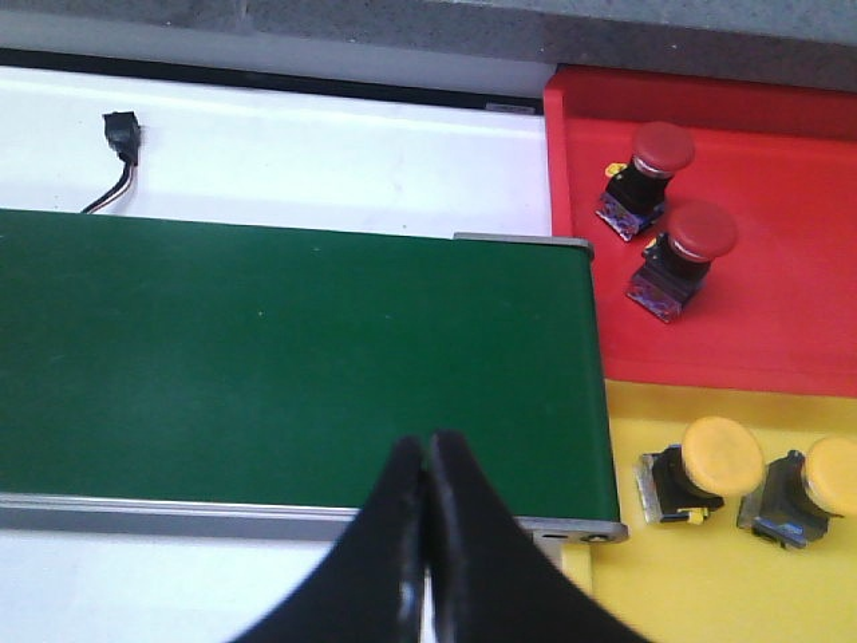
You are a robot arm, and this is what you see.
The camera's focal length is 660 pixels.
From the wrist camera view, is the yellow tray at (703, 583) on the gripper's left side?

no

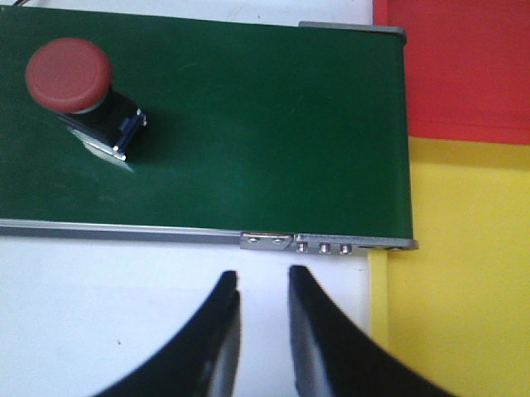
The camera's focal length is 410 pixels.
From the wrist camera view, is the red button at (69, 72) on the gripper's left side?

yes

